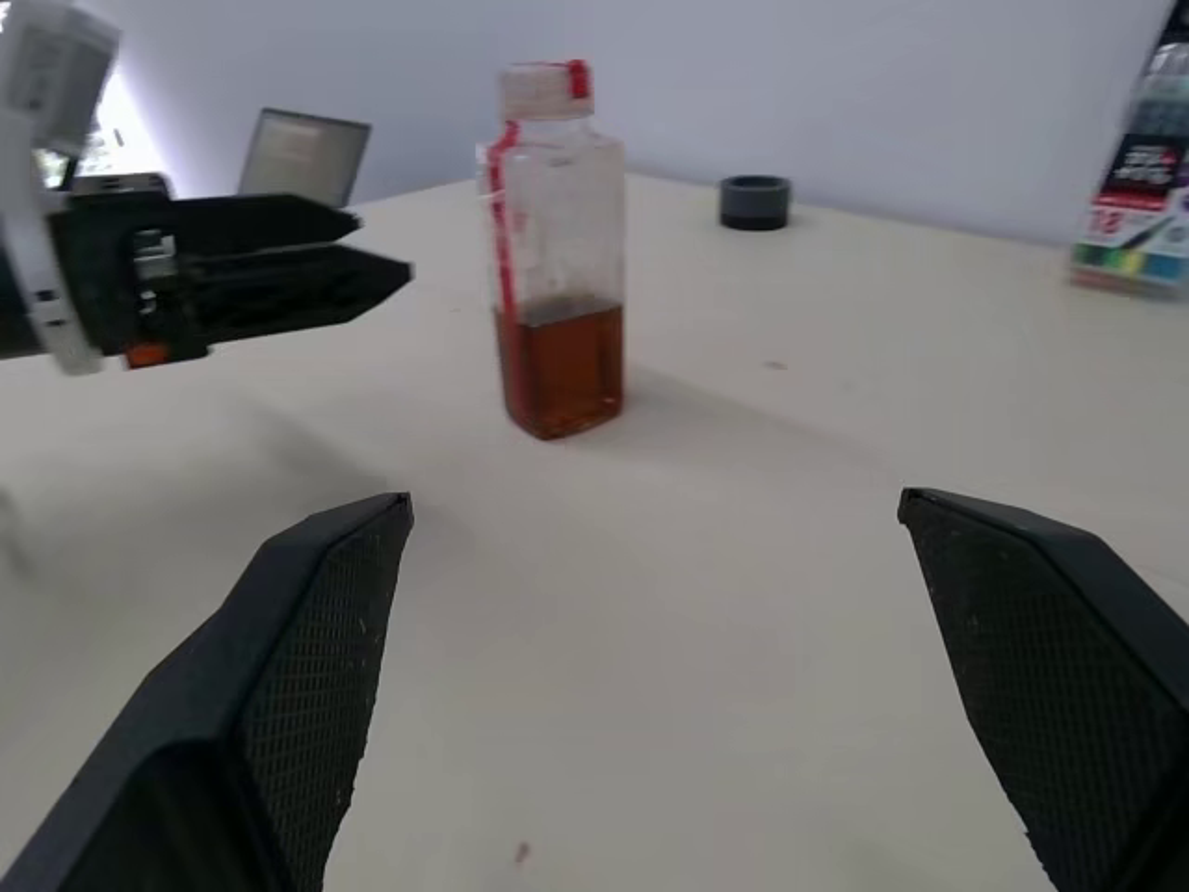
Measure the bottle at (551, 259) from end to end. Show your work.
Physical size ≈ 15.7 cm
Opposite edges: (551, 64), (551, 437)
Apparent size = 437 - 64 = 373 px
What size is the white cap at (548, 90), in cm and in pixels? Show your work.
Physical size ≈ 3.4 cm
Opposite edges: (503, 94), (590, 88)
Apparent size = √((590 - 503)² + (94 - 88)²) = 87 px
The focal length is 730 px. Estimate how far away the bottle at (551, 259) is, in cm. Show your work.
Distance from the camera = focal length · physical size / apparent size = 730 · 15.7 / 373 = 30.7 cm
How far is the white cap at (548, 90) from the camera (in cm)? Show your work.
Distance from the camera = focal length · physical size / apparent size = 730 · 3.4 / 87 = 28.5 cm
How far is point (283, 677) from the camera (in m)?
0.06
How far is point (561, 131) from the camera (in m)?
0.29
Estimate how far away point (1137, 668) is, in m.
0.06
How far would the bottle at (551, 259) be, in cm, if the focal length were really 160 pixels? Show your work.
Distance from the camera = focal length · physical size / apparent size = 160 · 15.7 / 373 = 6.7 cm
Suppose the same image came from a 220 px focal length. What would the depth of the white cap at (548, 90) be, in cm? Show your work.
Distance from the camera = focal length · physical size / apparent size = 220 · 3.4 / 87 = 8.6 cm
